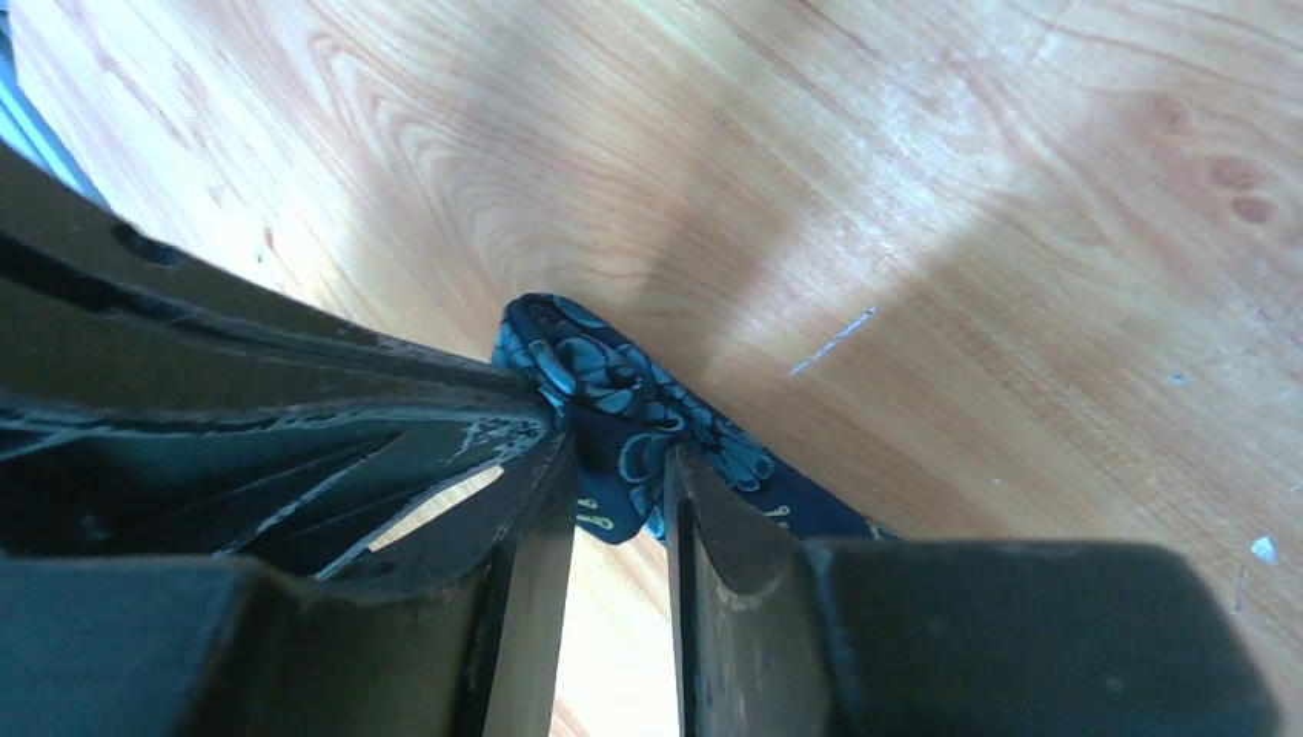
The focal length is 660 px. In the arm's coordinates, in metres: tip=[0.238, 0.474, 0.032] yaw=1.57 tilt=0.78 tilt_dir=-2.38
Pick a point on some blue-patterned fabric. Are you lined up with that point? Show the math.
Blue-patterned fabric: pixel (630, 410)
Spot straight below the gripper: (618, 444)
Gap right in the picture ≈ 0.006 m
Gap up in the picture ≈ 0.011 m
Picture right, in the arm's axes = (cos(yaw), sin(yaw)) = (cos(1.57), sin(1.57)) = (0.001, 1.000)
Picture up, in the arm's axes = (-sin(yaw), cos(yaw)) = (-1.000, 0.001)
Move = gap right * picture right + gap up * picture up = 0.006 * (0.001, 1.000) + 0.011 * (-1.000, 0.001) = (-0.011, 0.006) m
Goal = tip + move = (0.238, 0.474) + (-0.011, 0.006) = (0.227, 0.480) m
Distance to move = sqrt((-0.011)^2 + 0.006^2) = 0.013 m
Lined up (within 0.02 m)? 0.013 < 0.02, so yes
